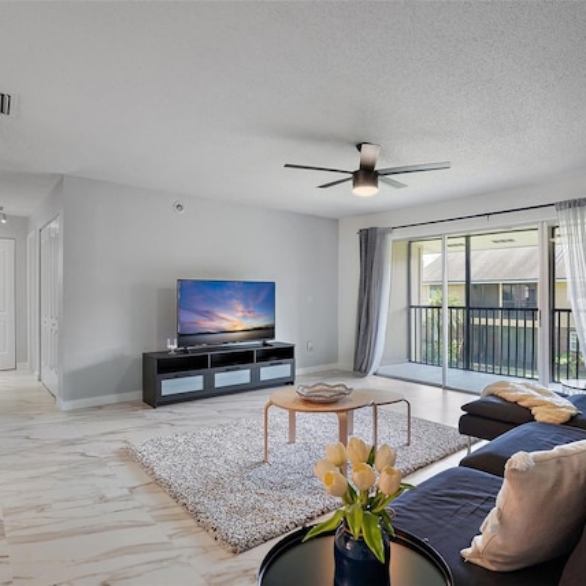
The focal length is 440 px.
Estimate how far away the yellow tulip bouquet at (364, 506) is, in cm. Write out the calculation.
Opposite edges: (384, 444), (357, 539)
Physical span: about 23.1 cm
Span in pixels = sqrt((384 - 357)^2 + (539 - 444)^2) = 99 px
Distance from the camera = focal length * physical span / span in pixels = 440 * 23.1 / 99 = 102.7 cm
